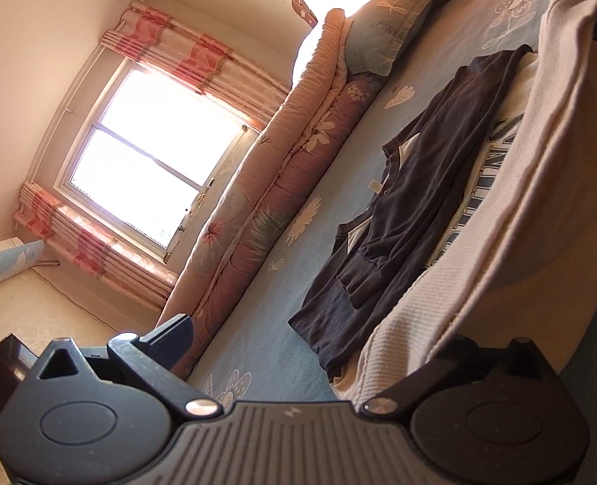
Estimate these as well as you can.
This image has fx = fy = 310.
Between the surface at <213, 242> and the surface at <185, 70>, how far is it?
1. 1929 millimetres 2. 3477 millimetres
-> 1. 1929 millimetres
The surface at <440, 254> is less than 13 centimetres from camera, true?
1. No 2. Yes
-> 1. No
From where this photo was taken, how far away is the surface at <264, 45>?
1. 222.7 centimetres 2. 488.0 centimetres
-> 1. 222.7 centimetres
